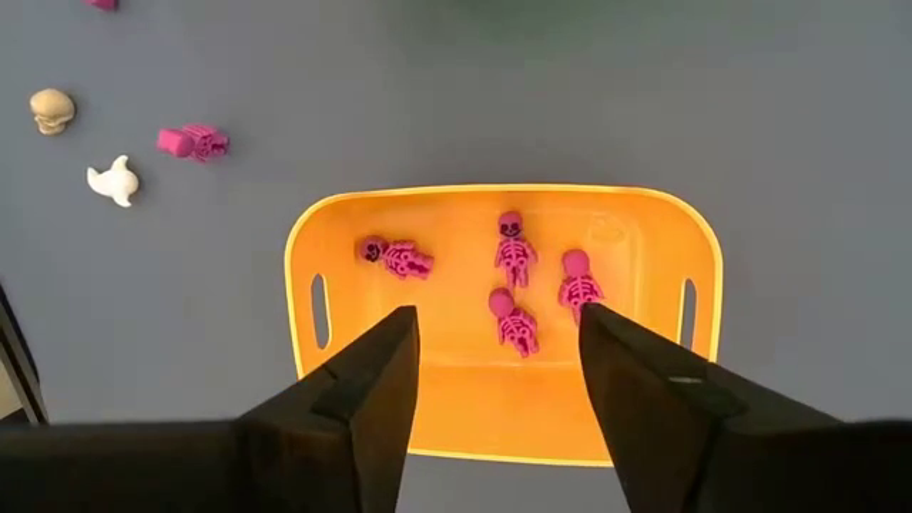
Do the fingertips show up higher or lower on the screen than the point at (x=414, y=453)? The fingertips are higher in the photo.
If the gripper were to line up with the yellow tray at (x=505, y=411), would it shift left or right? In the photo, the yellow tray at (x=505, y=411) is found to the right of the gripper.
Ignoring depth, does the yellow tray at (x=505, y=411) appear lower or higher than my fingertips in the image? The yellow tray at (x=505, y=411) is lower in the image.
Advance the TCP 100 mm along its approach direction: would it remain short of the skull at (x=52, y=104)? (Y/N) Y
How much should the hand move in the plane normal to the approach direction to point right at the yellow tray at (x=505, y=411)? In gripper coordinates, pointing the fingers straight at the yellow tray at (x=505, y=411) calls for a shift of 13 mm to the right and 80 mm down.
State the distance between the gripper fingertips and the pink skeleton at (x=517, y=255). The separation between the fingertips and the pink skeleton at (x=517, y=255) measures 100 mm.
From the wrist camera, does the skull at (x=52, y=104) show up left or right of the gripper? Relative to the gripper, the skull at (x=52, y=104) is on the left.
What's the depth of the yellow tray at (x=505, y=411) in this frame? The yellow tray at (x=505, y=411) is at a depth of 203 mm.
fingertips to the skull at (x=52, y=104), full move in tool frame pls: The fingertips will meet the skull at (x=52, y=104) after a gripper-frame move of 210 mm to the left, 46 mm up and 145 mm forward.
